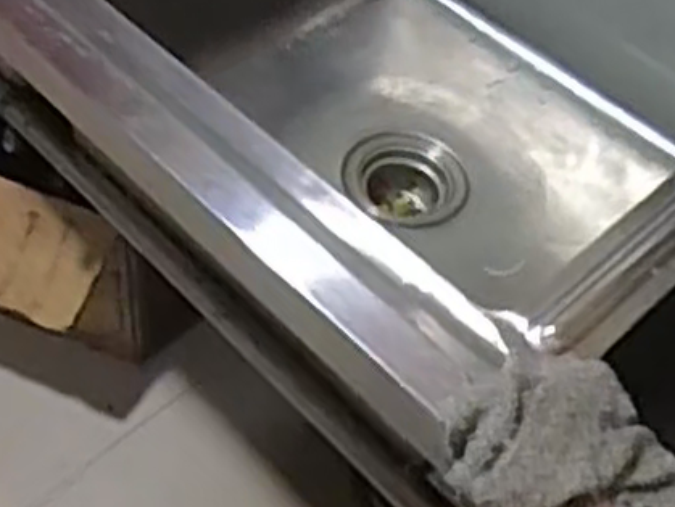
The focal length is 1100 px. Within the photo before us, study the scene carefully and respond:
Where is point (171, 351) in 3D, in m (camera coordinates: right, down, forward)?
(-0.214, 0.124, 1.429)

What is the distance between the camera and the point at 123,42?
0.74 metres

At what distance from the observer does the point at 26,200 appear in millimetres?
1251

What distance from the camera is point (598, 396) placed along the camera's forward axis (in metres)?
0.58

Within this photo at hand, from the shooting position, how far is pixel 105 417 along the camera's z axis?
4.676 ft

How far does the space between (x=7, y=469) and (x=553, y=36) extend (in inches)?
33.67

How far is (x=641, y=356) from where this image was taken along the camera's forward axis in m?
0.97

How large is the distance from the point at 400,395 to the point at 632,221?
18.7 cm

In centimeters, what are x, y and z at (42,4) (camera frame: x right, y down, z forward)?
(-20.8, -17.5, 74.9)

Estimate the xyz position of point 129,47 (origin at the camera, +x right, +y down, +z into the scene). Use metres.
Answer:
(-0.144, -0.142, 0.744)

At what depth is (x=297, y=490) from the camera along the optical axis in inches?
55.39

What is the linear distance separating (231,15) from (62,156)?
21.3cm

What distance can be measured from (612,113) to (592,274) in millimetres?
447

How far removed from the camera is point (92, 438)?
1417mm

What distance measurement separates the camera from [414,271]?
2.164 ft

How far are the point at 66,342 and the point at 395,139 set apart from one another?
0.62 m

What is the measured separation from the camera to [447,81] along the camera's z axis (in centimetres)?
110.8
